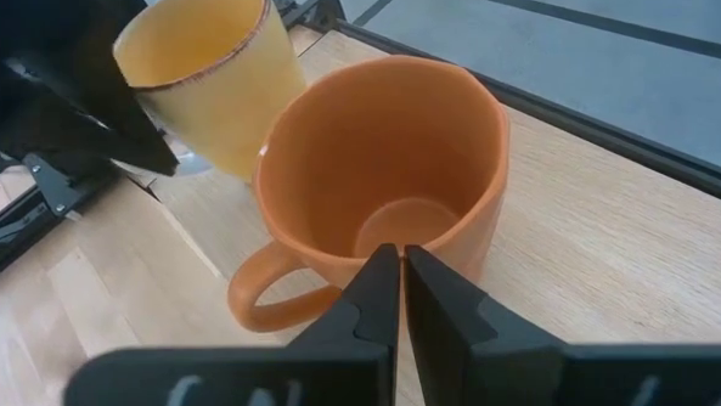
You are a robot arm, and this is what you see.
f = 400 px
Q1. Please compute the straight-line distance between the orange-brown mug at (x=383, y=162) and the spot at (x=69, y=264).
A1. 467 millimetres

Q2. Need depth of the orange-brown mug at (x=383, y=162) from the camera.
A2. 199 millimetres

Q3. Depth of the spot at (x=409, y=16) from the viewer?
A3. 1900 millimetres

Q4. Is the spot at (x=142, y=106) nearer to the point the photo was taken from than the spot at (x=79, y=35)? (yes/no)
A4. no

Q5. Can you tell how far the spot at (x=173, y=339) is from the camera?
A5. 397 millimetres

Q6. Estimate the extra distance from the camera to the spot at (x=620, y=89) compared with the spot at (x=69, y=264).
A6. 854 millimetres

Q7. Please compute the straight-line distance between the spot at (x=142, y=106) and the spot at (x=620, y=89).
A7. 1563 millimetres

